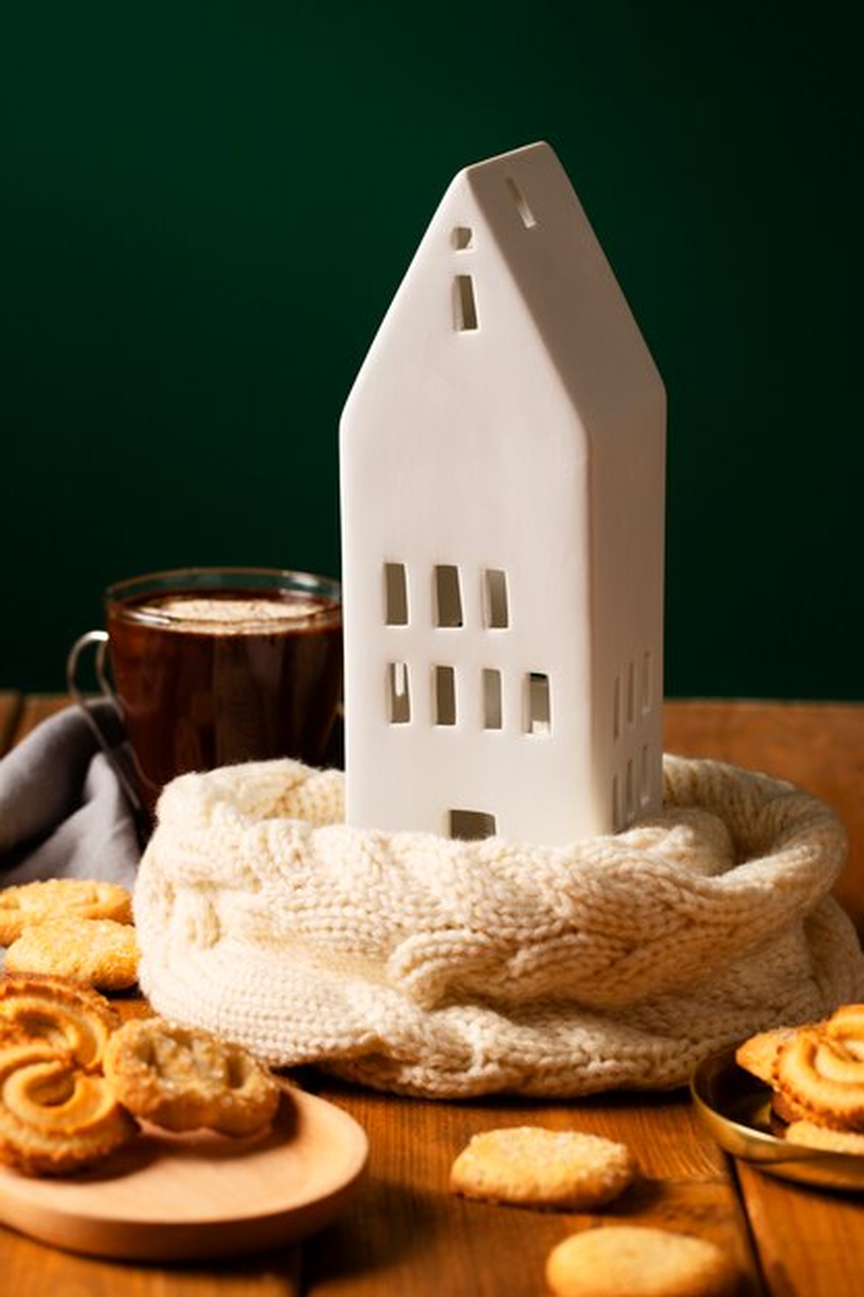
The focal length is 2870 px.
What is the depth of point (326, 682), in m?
1.176
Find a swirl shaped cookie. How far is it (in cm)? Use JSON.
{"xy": [189, 1078], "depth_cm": 81.2}
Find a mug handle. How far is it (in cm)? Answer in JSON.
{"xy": [90, 711], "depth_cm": 129.2}
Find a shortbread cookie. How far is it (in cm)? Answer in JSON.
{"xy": [541, 1167], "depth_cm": 81.6}
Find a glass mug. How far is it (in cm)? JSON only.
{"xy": [216, 670], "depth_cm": 114.3}
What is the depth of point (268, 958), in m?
0.920
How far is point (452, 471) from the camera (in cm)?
91.5
